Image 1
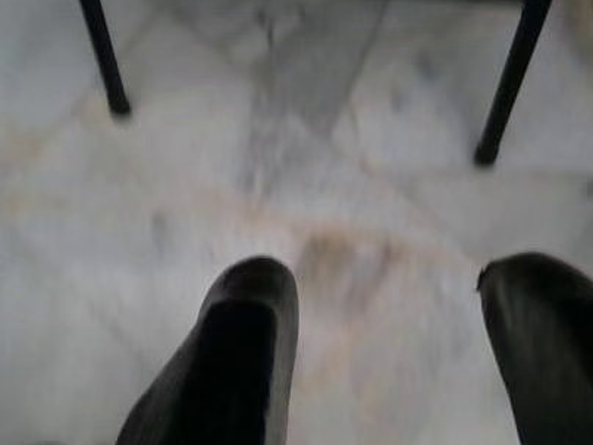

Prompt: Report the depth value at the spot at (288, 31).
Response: ~702 mm

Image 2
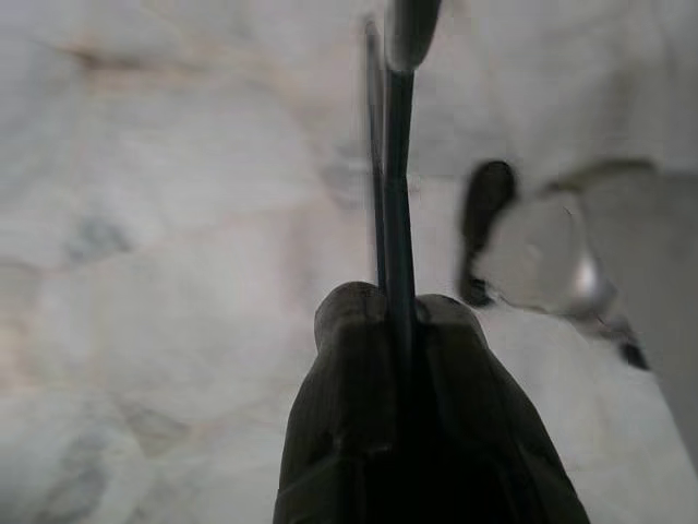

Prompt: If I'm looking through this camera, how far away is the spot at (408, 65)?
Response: ~70 mm

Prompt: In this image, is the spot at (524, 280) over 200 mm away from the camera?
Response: yes

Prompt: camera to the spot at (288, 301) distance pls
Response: ~650 mm

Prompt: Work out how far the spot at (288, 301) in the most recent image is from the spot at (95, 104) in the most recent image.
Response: ~381 mm

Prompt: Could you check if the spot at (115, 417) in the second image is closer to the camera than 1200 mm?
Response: yes

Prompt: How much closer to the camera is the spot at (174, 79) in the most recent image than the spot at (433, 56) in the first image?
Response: 96 mm

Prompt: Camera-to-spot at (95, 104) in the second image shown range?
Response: ~603 mm

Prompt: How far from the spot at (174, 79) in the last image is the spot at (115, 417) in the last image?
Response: ~559 mm

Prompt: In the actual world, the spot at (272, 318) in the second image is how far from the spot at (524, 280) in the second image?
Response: ~439 mm

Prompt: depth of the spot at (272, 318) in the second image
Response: ~659 mm

